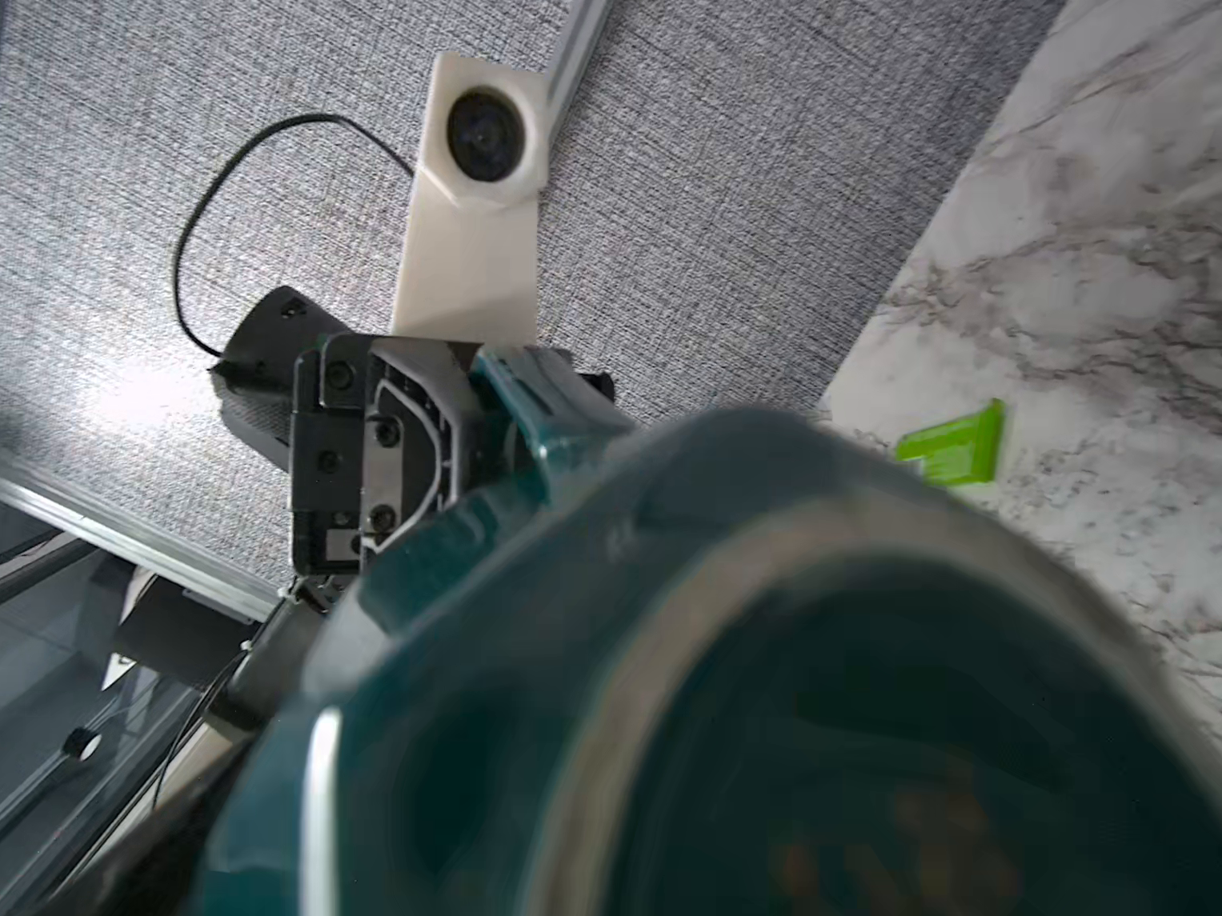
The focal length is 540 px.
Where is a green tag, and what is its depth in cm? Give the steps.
Pixel: (955, 451)
Endpoints: (946, 423), (970, 483)
Apparent size = sqrt((970 - 946)^2 + (483 - 423)^2) = 65 px
Real size ≈ 4.5 cm
Distance = focal length * real size / apparent size = 540 * 4.5 / 65 = 37.4 cm
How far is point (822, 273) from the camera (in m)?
0.603
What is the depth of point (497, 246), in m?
0.162
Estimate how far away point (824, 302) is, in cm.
61.1
